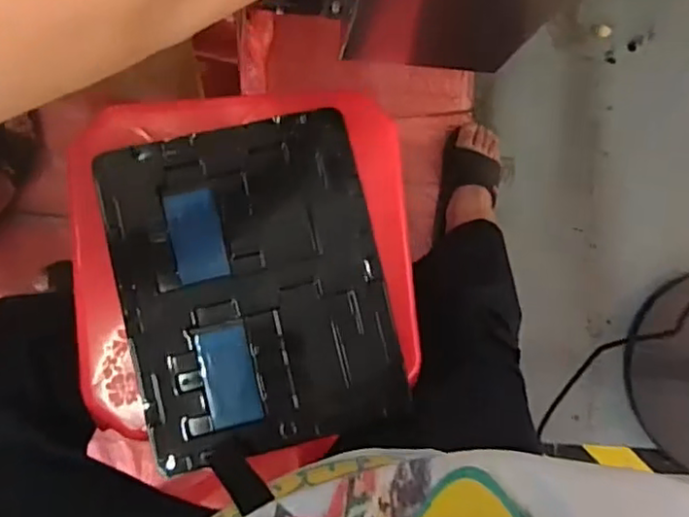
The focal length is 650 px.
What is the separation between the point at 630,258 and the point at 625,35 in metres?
0.410

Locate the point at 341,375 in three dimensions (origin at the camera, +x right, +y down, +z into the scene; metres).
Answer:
(-0.003, 0.101, 0.557)

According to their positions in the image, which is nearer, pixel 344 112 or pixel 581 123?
pixel 344 112

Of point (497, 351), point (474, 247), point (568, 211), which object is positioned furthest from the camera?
point (568, 211)

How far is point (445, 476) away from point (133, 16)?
0.254m

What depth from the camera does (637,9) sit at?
3.900 feet

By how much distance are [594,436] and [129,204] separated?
89.3 cm

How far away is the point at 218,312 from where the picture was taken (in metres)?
0.550

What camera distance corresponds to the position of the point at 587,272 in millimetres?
1155

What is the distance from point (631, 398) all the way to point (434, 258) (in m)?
0.427

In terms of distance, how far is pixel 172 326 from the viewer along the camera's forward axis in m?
0.541

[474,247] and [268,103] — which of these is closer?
[268,103]

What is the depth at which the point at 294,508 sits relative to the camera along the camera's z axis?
0.391m

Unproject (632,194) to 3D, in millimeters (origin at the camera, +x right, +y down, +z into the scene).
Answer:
(534, -118, 1224)

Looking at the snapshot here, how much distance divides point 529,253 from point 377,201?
64.1 centimetres

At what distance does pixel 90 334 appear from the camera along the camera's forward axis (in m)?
0.554

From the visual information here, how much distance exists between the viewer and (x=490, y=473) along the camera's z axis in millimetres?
309

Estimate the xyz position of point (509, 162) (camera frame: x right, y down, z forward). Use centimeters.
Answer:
(29.1, -16.9, 115.2)

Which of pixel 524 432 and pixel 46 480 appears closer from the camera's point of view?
pixel 46 480

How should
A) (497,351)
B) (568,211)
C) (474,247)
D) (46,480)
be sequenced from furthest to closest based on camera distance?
(568,211) → (474,247) → (497,351) → (46,480)

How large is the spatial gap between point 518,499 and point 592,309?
0.929 metres

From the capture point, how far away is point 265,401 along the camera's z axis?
54.7 cm

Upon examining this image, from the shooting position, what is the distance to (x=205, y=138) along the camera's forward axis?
55.0 cm
